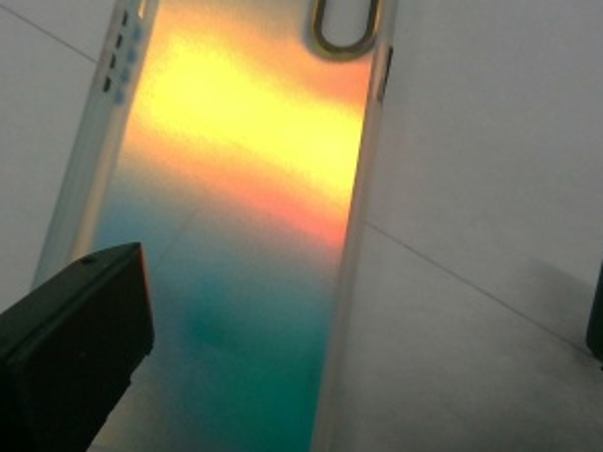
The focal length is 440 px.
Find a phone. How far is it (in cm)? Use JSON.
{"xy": [231, 186], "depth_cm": 11.4}
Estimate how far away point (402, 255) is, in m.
0.108
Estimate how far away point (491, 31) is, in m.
0.117
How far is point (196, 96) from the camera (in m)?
0.120
